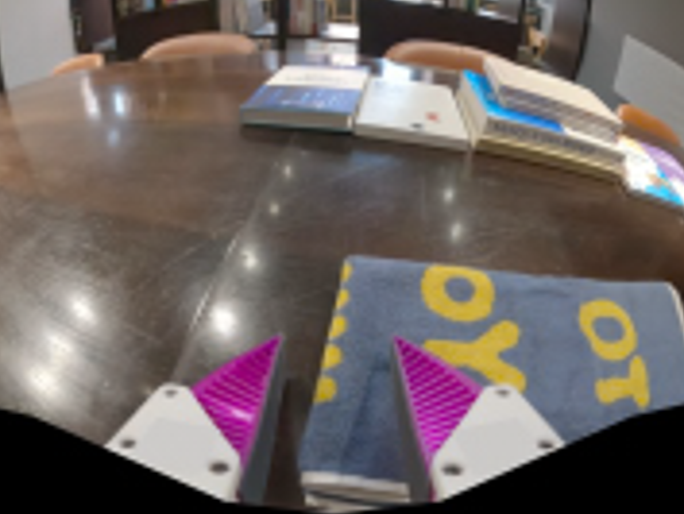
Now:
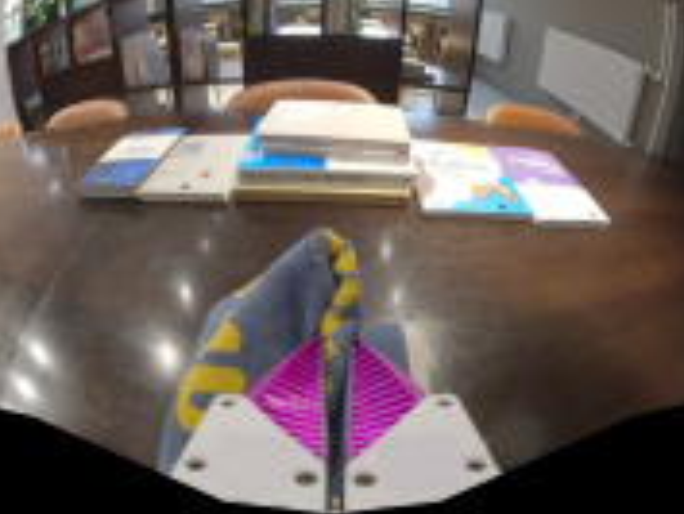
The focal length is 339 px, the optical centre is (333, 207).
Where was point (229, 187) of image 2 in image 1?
[474, 134]
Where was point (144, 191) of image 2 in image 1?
[363, 123]
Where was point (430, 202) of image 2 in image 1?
[632, 182]
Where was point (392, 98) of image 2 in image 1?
hidden
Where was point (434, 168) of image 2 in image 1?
hidden
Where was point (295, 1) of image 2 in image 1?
out of view
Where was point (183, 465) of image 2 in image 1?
on the gripper
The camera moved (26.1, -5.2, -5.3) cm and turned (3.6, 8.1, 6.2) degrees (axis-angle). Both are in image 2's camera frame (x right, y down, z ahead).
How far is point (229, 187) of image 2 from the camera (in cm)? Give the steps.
Same point in image 1: (474, 134)
Lens distortion: too large to triangulate
Depth ~ 48.7 cm
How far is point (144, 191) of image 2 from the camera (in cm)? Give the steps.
Same point in image 1: (363, 123)
Lens distortion: too large to triangulate
Depth ~ 47.3 cm
